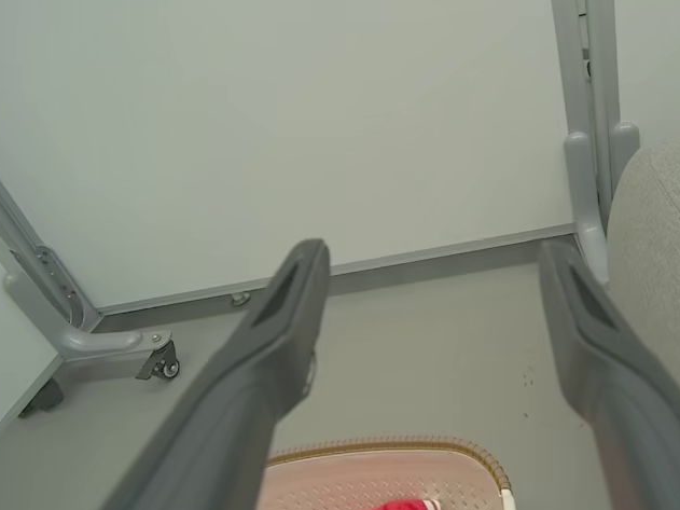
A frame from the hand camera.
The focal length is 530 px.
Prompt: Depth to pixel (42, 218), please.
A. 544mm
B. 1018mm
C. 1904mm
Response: B

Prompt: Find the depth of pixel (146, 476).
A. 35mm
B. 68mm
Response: B

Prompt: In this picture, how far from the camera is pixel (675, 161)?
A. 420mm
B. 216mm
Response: A

